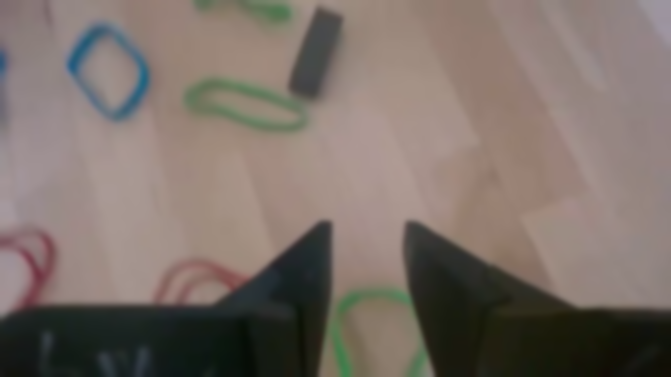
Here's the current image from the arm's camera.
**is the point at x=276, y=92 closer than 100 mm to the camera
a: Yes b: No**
b

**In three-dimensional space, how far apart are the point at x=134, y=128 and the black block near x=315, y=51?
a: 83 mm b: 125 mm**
b

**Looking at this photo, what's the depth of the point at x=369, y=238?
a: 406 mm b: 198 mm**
b

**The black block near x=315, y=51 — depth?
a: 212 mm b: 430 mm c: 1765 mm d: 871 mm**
a

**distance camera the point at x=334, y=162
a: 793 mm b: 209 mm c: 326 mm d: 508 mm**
b

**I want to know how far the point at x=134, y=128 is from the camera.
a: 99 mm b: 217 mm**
b

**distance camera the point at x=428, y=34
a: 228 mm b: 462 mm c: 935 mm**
a

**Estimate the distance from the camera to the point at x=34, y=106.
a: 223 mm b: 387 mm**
a

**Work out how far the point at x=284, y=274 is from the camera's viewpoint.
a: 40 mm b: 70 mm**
b

